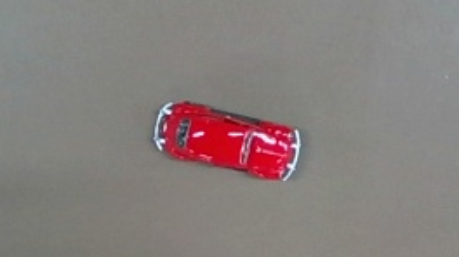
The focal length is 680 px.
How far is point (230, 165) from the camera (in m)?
0.541
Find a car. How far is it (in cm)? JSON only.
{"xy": [193, 132], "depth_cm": 53.8}
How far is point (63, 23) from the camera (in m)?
0.545
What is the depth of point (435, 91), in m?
0.560
